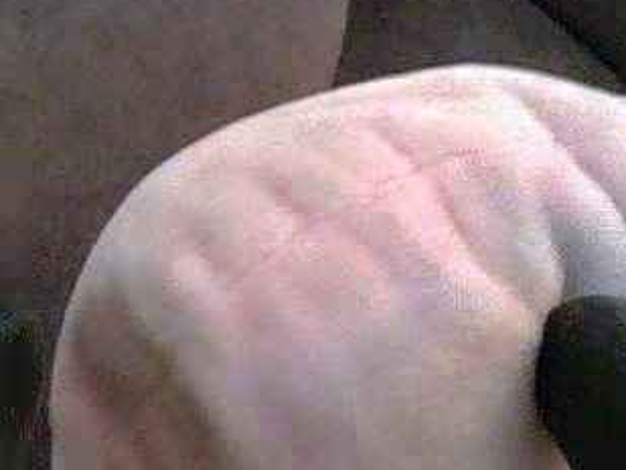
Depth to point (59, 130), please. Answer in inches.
About 7.1 inches
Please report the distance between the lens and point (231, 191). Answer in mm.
About 101 millimetres
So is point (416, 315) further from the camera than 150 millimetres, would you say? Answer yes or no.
No
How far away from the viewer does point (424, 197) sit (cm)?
About 9.9 centimetres
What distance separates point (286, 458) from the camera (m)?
About 0.090 metres
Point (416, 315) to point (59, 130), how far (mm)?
About 116 millimetres
